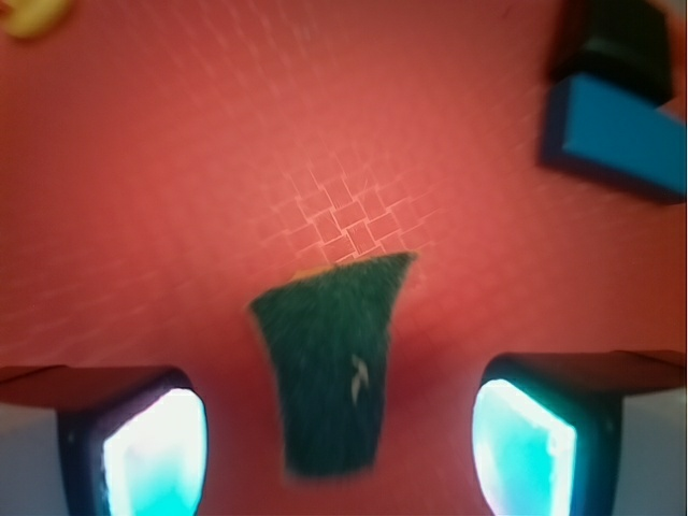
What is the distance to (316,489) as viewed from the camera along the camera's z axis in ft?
0.38

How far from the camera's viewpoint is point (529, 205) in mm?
123

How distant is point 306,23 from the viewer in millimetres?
121

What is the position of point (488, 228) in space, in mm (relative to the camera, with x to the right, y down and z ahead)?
(56, -12, 122)

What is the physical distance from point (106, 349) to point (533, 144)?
0.16m

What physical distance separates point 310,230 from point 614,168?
0.347 feet

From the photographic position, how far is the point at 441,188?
4.78 inches

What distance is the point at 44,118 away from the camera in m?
0.11

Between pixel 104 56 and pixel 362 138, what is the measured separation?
95mm

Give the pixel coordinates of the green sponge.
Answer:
(333,364)

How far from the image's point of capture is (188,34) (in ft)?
0.39

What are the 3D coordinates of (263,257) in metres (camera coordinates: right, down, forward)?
(-0.021, -0.002, 0.116)

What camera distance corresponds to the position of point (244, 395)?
114mm

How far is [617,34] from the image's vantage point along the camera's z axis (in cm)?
10.5

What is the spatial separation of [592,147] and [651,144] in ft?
0.09
